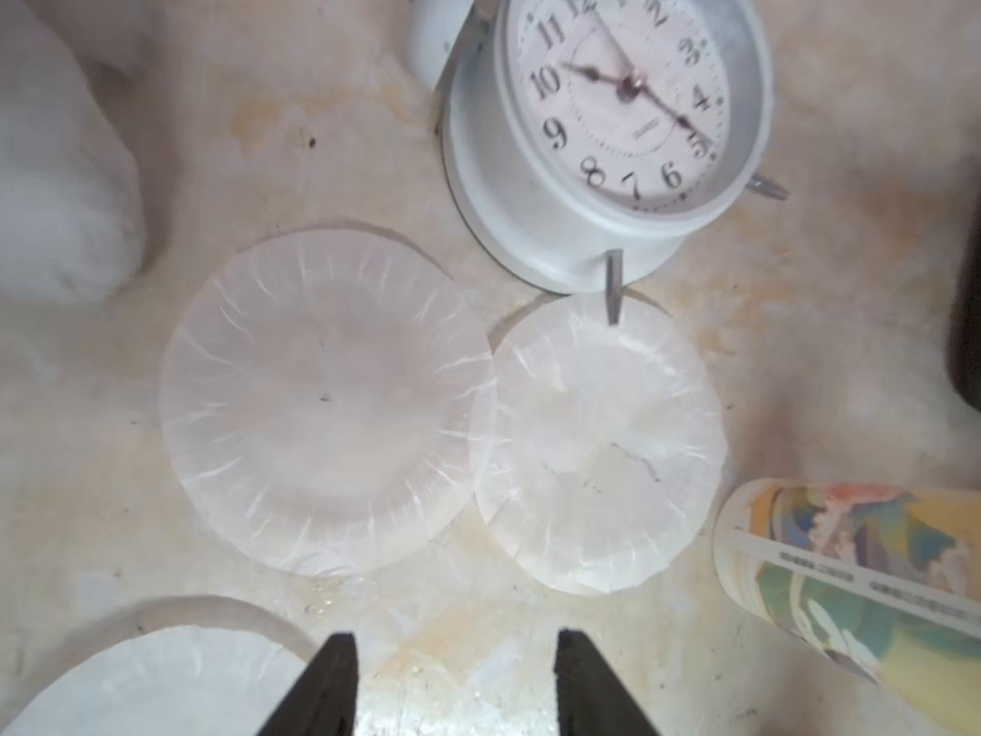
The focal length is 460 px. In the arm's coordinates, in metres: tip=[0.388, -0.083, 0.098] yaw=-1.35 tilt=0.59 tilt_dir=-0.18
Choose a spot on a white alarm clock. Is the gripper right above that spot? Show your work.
White alarm clock: at (607, 113)
Spot straight below the gripper: (401, 555)
Gap right in the picture ~ 0.065 m
Gap up in the picture ~ 0.145 m
Picture right, in the arm's axes = (cos(yaw), sin(yaw)) = (cos(-1.35), sin(-1.35)) = (0.219, -0.976)
Picture up, in the arm's axes = (-sin(yaw), cos(yaw)) = (0.976, 0.219)
Move = gap right * picture right + gap up * picture up = 0.065 * (0.219, -0.976) + 0.145 * (0.976, 0.219) = (0.156, -0.032) m
Goal = tip + move = (0.388, -0.083) + (0.156, -0.032) = (0.544, -0.115) m
Length of the move = sqrt(0.156**2 + (-0.032)**2) = 0.159 m
Lined up (within 0.02 m)? 0.159 >= 0.02, so no
